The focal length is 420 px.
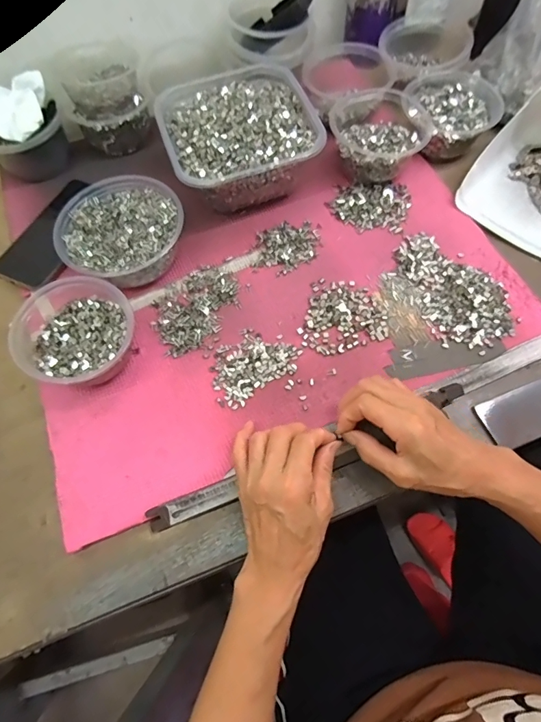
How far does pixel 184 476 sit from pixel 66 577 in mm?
131

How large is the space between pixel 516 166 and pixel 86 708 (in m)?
1.266

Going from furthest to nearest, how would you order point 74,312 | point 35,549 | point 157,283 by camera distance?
point 157,283, point 74,312, point 35,549

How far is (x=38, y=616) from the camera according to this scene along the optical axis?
1.171 feet

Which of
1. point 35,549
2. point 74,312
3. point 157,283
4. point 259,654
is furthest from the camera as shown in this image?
point 157,283

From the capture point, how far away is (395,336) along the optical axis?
0.438 meters

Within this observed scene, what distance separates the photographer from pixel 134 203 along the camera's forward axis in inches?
18.54

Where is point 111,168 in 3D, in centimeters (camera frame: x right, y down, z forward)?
(-21.5, -26.0, 56.5)

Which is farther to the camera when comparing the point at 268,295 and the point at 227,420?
the point at 268,295

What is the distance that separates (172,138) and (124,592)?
0.477 m

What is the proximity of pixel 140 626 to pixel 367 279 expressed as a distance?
91.2 centimetres

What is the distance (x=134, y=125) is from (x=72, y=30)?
13.4 centimetres

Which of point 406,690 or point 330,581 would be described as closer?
point 406,690

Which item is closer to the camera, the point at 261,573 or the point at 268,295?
the point at 261,573

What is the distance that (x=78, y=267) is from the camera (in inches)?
16.67

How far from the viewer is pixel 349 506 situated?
1.251ft

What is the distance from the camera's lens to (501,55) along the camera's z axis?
0.542 m

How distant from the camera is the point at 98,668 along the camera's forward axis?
777 mm

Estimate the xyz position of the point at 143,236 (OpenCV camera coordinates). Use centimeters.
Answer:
(-13.4, -13.1, 43.9)

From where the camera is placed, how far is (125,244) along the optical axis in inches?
17.08

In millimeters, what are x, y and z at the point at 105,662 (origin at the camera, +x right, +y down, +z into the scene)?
(-309, 562, 779)

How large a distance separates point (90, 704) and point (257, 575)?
0.889 meters

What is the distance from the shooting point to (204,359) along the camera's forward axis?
436mm
